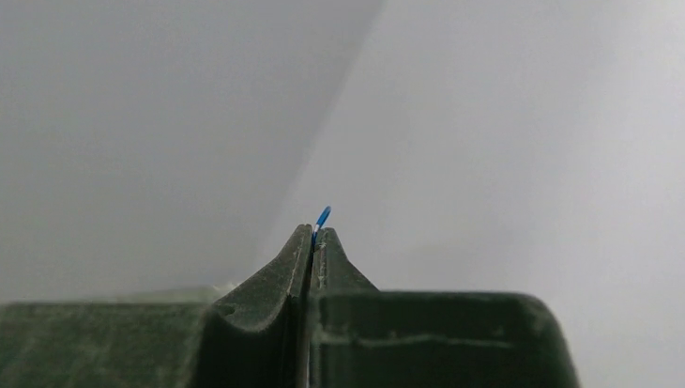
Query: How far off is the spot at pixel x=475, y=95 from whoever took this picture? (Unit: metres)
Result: 0.403 m
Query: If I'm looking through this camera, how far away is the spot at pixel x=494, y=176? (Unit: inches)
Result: 15.1 in
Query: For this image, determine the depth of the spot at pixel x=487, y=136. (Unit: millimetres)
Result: 391 mm
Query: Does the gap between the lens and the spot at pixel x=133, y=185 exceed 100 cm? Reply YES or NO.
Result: NO
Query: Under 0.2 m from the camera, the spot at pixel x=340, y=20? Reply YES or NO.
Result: NO
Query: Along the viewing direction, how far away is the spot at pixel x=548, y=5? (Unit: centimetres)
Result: 35.1 cm
